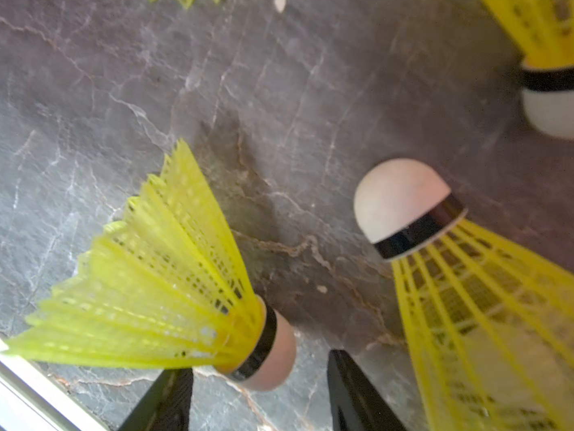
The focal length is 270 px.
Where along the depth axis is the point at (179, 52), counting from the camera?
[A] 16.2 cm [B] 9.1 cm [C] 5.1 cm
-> B
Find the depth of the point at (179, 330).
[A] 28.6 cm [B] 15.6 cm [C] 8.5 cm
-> C
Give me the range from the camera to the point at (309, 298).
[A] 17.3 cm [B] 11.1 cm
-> B
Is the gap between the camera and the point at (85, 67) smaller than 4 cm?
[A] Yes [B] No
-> B
